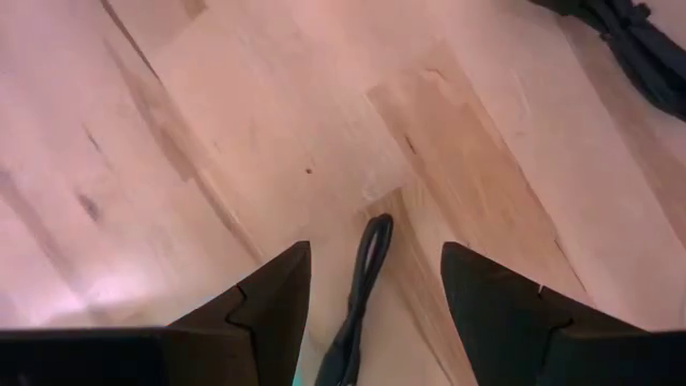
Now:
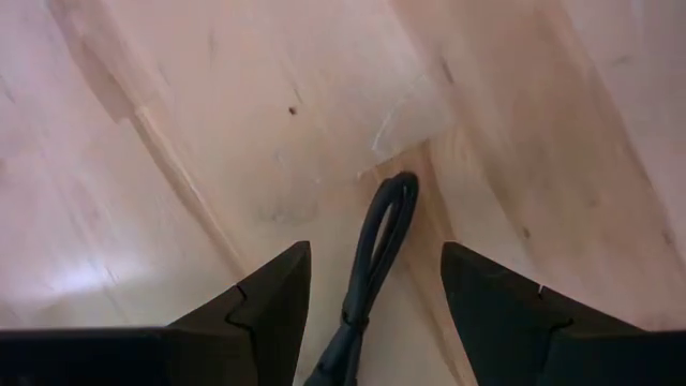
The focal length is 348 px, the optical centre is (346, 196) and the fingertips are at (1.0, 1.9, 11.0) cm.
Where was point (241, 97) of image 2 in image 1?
[273, 162]
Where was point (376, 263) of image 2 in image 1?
[369, 272]
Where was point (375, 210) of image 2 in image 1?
[367, 236]
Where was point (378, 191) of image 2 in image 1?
[368, 223]
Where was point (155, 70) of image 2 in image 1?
[212, 145]
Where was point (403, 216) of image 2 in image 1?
[384, 241]
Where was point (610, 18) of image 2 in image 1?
[510, 106]
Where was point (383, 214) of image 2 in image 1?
[371, 240]
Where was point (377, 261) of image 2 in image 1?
[369, 271]
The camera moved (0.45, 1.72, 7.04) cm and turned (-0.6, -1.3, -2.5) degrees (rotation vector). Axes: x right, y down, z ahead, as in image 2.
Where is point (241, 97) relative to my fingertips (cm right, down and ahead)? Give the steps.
Same point in image 1: (273, 162)
Lens distortion: small
With the camera's turn undone = (273, 162) rotated by (0.6, 1.3, 2.5) degrees = (283, 156)
Parallax in y = 156 - 97 = 59 px
Pixels from centre = 156 - 196 = -40 px
Depth = (focal length * move down - pixels from centre * move ahead) / parallax = (348 * 1.72 - (-40) * 7.04) / 59 = (598.56 - (-281.6)) / 59 = 880.16 / 59 = 14.9 cm
Right of the camera = (x - centre x) * depth / focal length = (241 - 346) * 14.9 / 348 = -4.5 cm
Down from the camera = (y - centre y) * depth / focal length = (97 - 196) * 14.9 / 348 = -4.2 cm
From the fingertips = (right, down, depth) - fingertips = (-4.5, -4.2, 14.9) - (1.0, 1.9, 11.0) = (-5.5, -6.1, 3.9) cm
Would closing now pinch that exact spot? no
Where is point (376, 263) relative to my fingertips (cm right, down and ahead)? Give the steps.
Same point in image 1: (369, 272)
Lens distortion: small
With the camera's turn undone = (369, 272) rotated by (0.6, 1.3, 2.5) degrees = (374, 269)
Parallax in y = 269 - 263 = 6 px, too small to triangulate
Estimated depth ≈ 14.1 cm
Right of the camera = (x - centre x) * depth / focal length = (376 - 346) * 14.1 / 348 = 1.2 cm
Down from the camera = (y - centre y) * depth / focal length = (263 - 196) * 14.1 / 348 = 2.7 cm
From the fingertips = (right, down, depth) - fingertips = (1.2, 2.7, 14.1) - (1.0, 1.9, 11.0) = (0.2, 0.8, 3.1) cm
Would closing now pinch that exact spot? no
